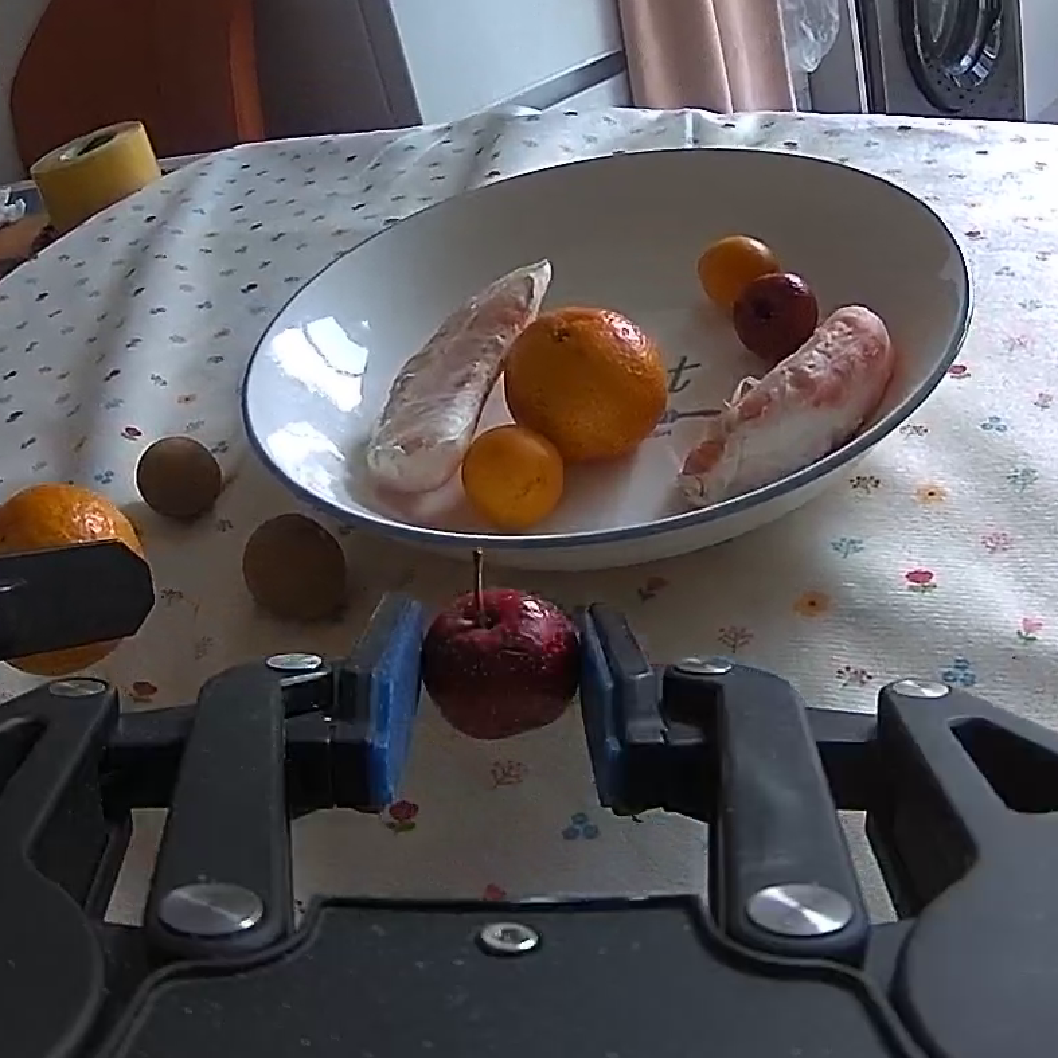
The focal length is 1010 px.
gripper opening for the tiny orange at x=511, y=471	1.0 inches
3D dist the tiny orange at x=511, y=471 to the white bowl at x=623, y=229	5.4 inches
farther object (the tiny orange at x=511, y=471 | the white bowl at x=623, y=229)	The white bowl
